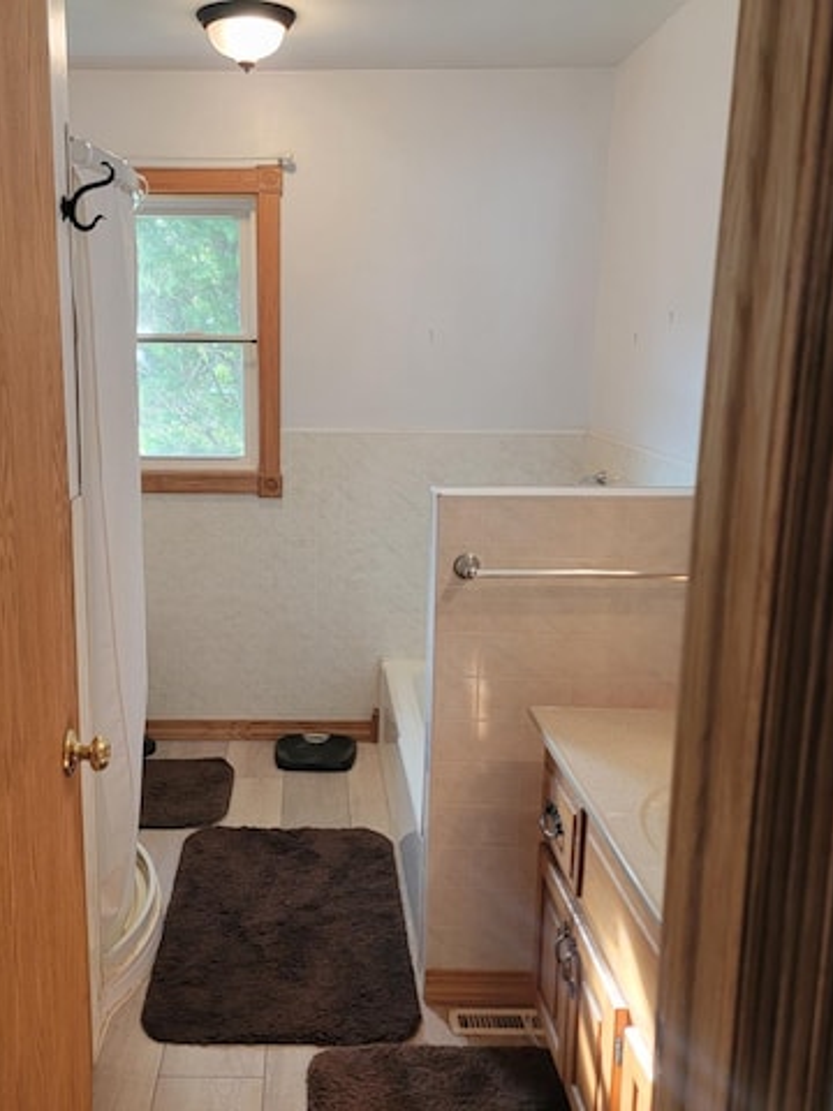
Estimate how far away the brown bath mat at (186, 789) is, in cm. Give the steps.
Edges: (141, 793), (233, 793)
Real size ≈ 32.9 cm
Size in pixels = 233 - 141 = 92 px
Focal length ≈ 940 px
Distance = focal length * real size / size in pixels = 940 * 32.9 / 92 = 336.2 cm
